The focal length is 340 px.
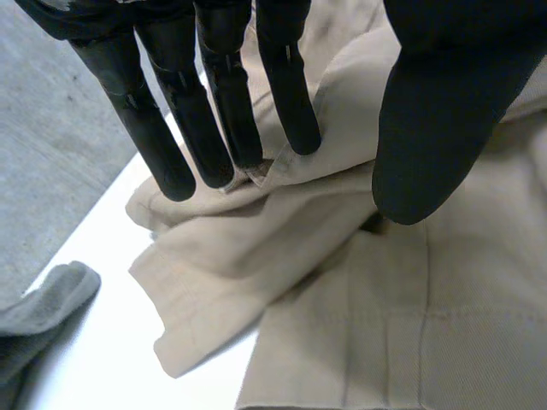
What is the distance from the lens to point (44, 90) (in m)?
0.59

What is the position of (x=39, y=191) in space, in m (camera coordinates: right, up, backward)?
(-0.421, 0.029, -0.597)

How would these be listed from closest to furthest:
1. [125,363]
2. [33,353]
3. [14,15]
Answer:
[125,363]
[33,353]
[14,15]

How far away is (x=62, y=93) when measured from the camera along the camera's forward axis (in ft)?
1.99

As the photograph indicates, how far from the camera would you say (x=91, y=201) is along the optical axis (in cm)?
65.2

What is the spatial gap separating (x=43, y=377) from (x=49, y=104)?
47.9cm

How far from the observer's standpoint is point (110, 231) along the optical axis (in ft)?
1.57

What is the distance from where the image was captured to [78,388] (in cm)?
28.3

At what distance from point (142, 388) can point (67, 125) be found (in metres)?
0.55

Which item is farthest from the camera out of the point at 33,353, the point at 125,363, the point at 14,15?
the point at 14,15

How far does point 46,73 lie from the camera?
59.0cm

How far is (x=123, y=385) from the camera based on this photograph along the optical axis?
9.91 inches

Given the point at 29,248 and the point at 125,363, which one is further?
the point at 29,248

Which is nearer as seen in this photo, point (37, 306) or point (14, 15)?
point (37, 306)

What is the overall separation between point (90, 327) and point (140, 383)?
0.12 metres

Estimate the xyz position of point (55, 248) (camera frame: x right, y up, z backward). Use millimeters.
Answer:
(-406, -77, -619)

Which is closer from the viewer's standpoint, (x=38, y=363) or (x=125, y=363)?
(x=125, y=363)

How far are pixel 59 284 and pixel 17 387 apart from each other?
0.335ft

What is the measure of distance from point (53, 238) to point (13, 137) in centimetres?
18.8

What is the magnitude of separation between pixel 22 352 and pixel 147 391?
184 millimetres

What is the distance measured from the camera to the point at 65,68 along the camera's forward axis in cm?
60.8

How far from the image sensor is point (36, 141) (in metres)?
0.59

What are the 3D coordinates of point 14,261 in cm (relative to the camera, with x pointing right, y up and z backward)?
(-45.4, -9.4, -58.0)
